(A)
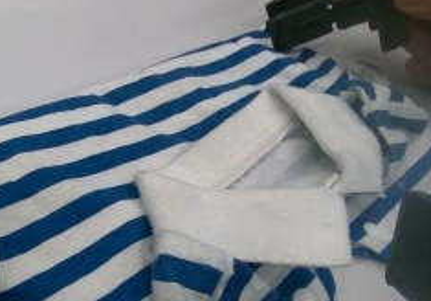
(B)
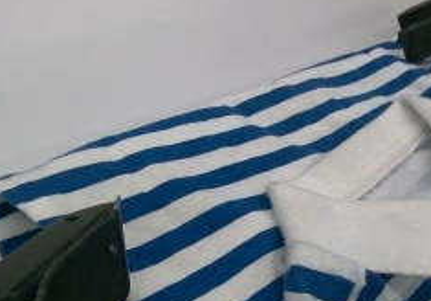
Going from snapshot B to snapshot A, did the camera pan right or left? right
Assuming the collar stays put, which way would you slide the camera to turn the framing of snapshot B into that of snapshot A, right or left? right
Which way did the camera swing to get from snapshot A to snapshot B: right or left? left
